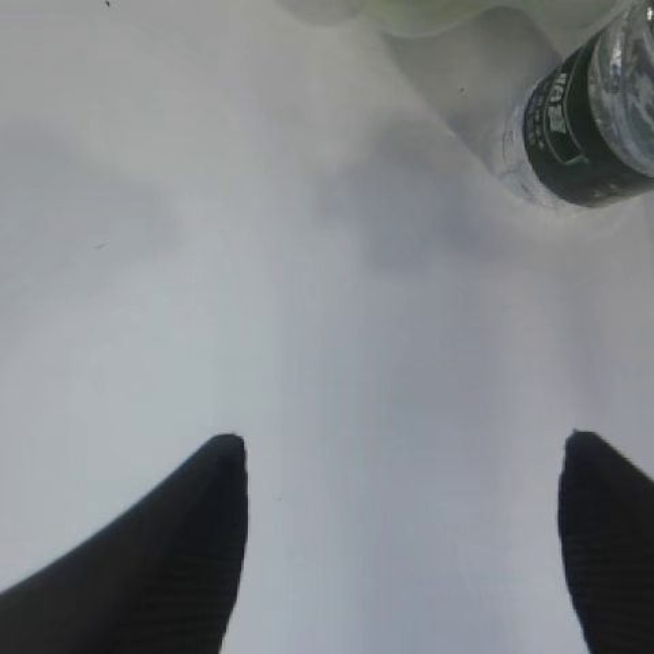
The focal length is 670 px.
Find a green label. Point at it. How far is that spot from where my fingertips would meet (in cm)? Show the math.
Where the fingertips would meet: at (405, 481), depth ≈ 12.0 cm
Green label: at (572, 160), depth ≈ 24.3 cm
Ahead = object depth - fingertip depth = 24.3 - 12.0 = 12.3 cm
Right of the fingertips ≈ 6.3 cm
Down from the fingertips ≈ -8.4 cm
Distance = √(ahead² + right² + down²) = √(12.3² + 6.3² + (-8.4)²) = 16.2 cm
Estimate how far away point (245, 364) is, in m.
0.27
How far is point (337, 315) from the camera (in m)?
0.28
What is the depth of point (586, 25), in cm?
26.0
